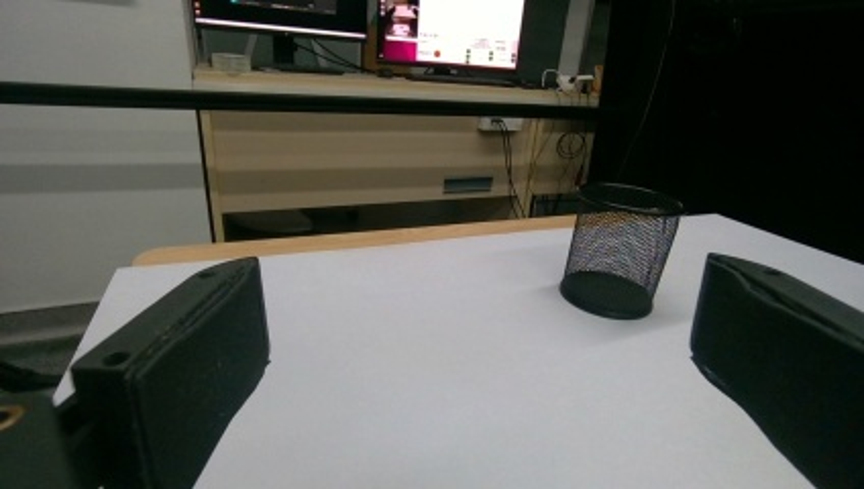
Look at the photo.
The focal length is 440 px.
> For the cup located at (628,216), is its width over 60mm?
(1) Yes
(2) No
(1)
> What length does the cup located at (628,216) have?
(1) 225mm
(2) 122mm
(2)
